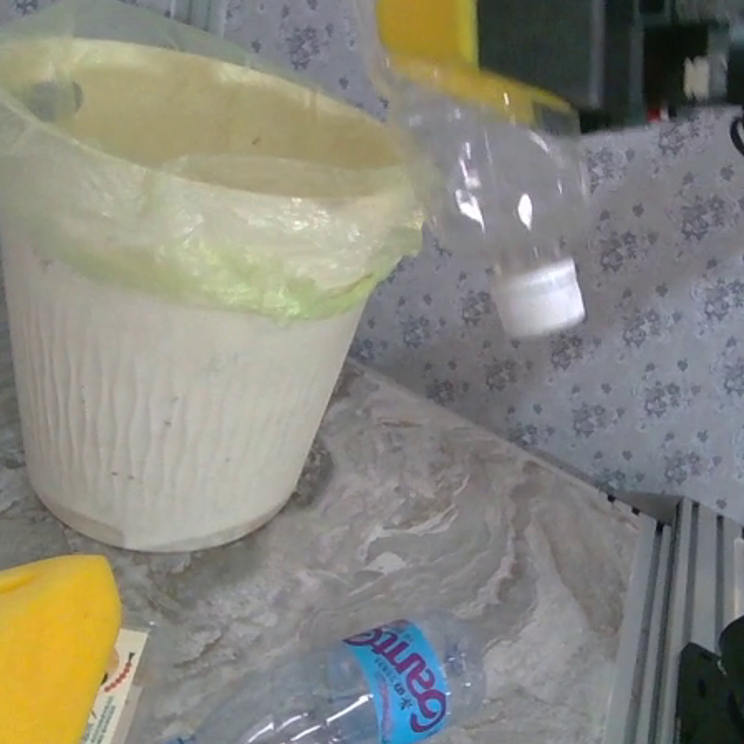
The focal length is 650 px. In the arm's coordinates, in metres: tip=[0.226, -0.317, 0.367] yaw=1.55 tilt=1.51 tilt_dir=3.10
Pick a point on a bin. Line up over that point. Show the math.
Bin: at (158, 415)
Spot straight below the gripper: below the picture
Offset right in the picture: about -0.118 m
Offset up in the picture: about 0.258 m
Picture right, in the arm's axes = (cos(yaw), sin(yaw)) = (cos(1.55), sin(1.55)) = (0.021, 1.000)
Picture up, in the arm's axes = (-sin(yaw), cos(yaw)) = (-1.000, 0.021)
Move = offset right * picture right + offset up * picture up = -0.118 * (0.021, 1.000) + 0.258 * (-1.000, 0.021) = (-0.260, -0.113) m
Target = tip + move = (0.226, -0.317) + (-0.260, -0.113) = (-0.034, -0.430) m
Length of the move = sqrt((-0.260)^2 + (-0.113)^2) = 0.283 m
Lined up already (within 0.02 m)? 0.283 >= 0.02, so no
